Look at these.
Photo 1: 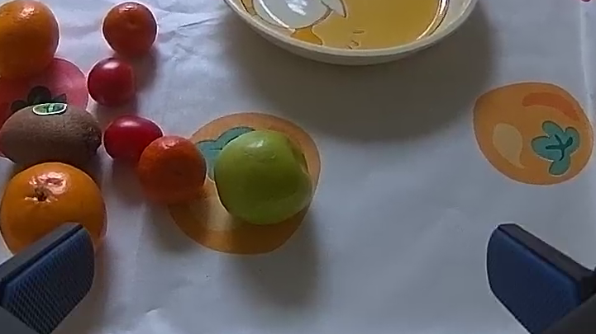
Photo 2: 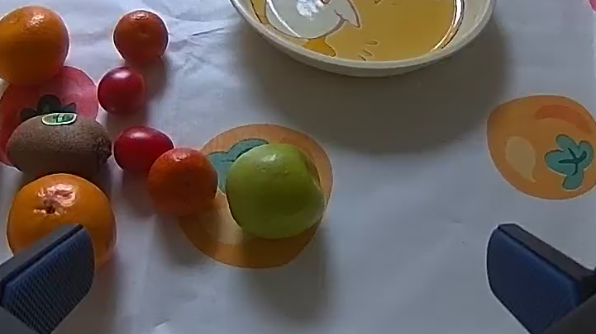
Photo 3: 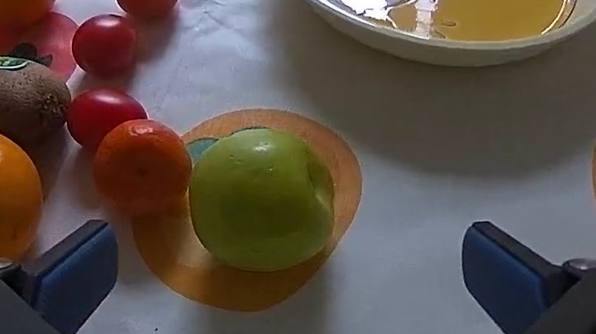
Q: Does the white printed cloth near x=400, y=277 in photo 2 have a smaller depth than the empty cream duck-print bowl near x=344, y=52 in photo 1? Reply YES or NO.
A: YES.
